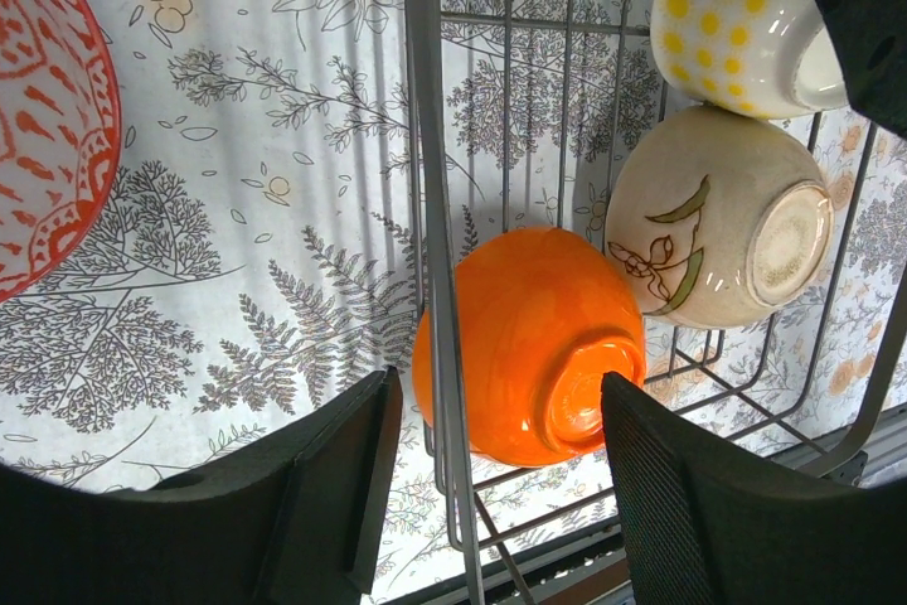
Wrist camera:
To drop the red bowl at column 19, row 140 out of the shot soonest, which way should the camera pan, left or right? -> right
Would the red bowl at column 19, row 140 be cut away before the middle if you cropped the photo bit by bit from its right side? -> no
